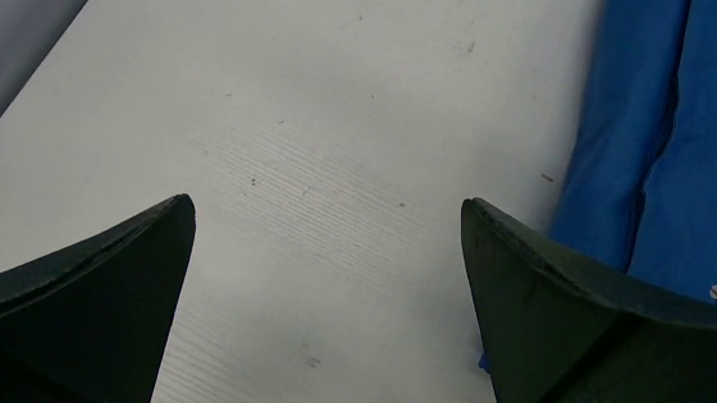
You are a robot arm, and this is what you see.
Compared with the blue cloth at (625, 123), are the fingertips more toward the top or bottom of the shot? Bottom
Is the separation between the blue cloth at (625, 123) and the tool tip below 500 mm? Yes
